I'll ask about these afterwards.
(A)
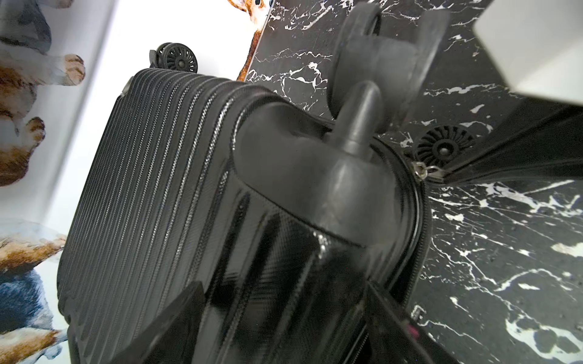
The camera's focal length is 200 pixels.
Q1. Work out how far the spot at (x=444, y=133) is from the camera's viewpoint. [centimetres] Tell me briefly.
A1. Roughly 22.3cm.

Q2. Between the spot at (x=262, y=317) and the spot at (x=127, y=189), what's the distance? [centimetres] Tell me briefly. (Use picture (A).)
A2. Straight line: 14.9cm.

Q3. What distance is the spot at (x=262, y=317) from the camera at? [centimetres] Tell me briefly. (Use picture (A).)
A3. 8.5cm or so.

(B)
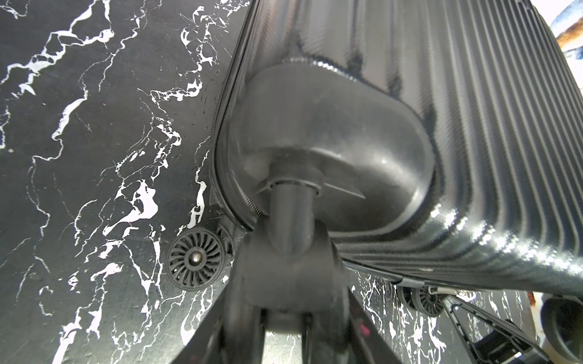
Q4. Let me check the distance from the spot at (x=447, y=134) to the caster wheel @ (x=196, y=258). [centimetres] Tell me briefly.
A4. I'd say 23.6cm.

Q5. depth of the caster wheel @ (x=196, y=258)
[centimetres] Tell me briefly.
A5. I'd say 22.2cm.

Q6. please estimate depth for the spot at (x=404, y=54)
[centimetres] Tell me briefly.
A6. Estimated at 8.4cm.

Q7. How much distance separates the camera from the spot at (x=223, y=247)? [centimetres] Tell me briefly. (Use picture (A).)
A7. The spot at (x=223, y=247) sits about 9.2cm away.

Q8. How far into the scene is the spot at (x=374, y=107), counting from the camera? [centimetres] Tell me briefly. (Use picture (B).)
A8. Its depth is about 7.2cm.

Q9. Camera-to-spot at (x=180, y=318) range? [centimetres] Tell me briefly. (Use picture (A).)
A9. Roughly 7.4cm from the viewpoint.

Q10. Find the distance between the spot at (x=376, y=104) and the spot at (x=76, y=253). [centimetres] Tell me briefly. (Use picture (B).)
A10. That's roughly 26.2cm.

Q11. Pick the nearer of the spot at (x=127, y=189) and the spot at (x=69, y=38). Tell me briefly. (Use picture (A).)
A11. The spot at (x=127, y=189) is the nearer one.

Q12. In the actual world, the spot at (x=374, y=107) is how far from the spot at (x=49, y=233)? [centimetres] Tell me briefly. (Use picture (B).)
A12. roughly 27.1cm

